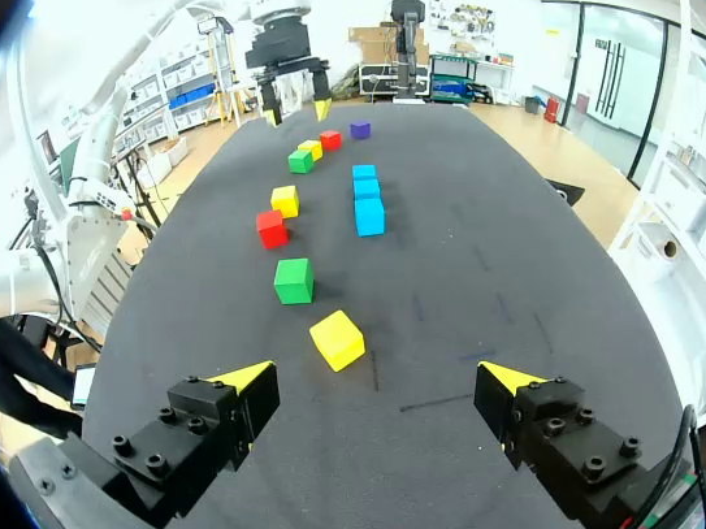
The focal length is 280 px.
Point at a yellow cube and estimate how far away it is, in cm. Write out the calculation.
Location: (336, 337)
Edge pixels: (321, 351), (357, 327)
Apparent span = √((357 - 321)² + (351 - 327)²) = 43 px
Real span ≈ 3.2 cm
Distance = focal length · real span / apparent span = 280 · 3.2 / 43 = 20.8 cm
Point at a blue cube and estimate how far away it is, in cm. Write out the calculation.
Location: (368, 208)
Edge pixels: (368, 199), (371, 234)
Apparent span = √((371 - 368)² + (234 - 199)²) = 35 px
Real span ≈ 4.0 cm
Distance = focal length · real span / apparent span = 280 · 4.0 / 35 = 32.0 cm
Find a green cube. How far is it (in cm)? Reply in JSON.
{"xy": [293, 276], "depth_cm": 23.3}
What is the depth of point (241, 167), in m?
0.45
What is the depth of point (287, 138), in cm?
53.6
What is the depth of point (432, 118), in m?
0.61
